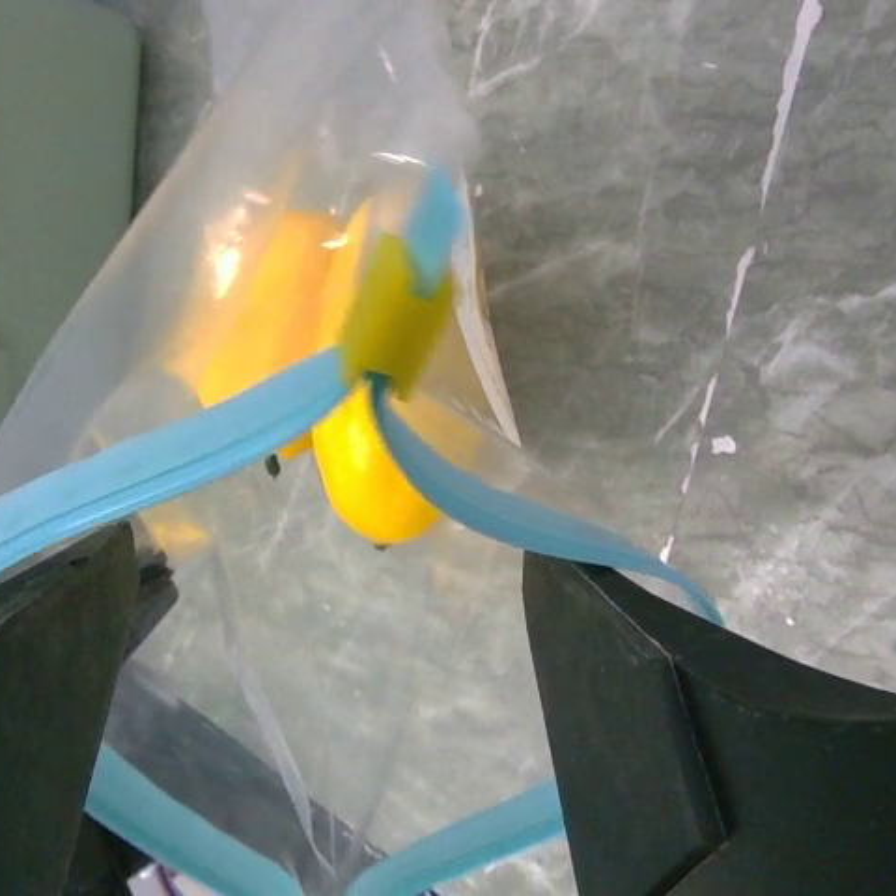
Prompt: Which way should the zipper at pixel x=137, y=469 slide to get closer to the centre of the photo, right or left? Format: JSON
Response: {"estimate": "right"}

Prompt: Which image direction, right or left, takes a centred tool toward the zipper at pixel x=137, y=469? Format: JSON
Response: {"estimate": "left"}

